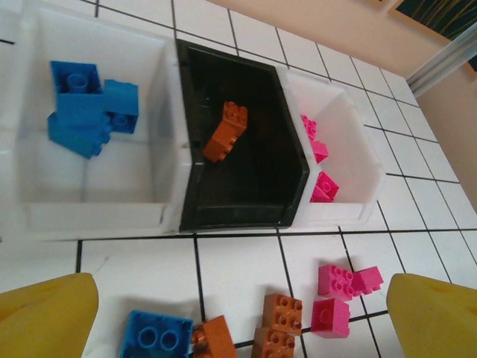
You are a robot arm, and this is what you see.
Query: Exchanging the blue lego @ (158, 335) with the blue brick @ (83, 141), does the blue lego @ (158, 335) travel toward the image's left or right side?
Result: Left
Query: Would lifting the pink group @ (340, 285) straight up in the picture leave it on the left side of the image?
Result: No
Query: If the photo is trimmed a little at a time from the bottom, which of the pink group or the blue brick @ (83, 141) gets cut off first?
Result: The pink group
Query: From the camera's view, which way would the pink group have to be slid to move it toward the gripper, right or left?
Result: Left
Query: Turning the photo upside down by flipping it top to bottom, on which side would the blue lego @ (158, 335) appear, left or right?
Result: Left
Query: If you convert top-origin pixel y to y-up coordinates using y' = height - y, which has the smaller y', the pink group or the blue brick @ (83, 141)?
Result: The pink group
